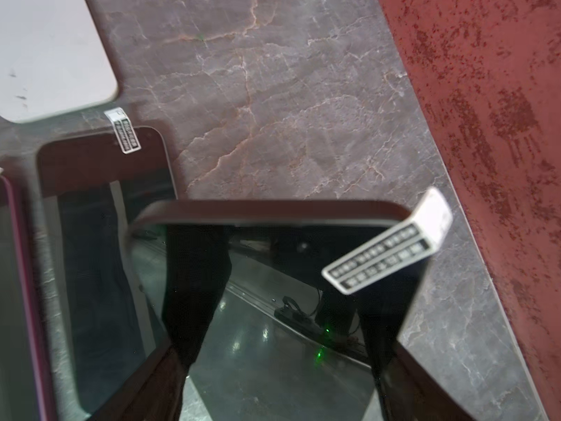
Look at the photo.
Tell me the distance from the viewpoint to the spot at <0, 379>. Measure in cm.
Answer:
11.5
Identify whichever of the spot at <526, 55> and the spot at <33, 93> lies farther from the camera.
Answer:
spot at <526, 55>
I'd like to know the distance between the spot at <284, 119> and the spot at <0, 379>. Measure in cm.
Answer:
21.9
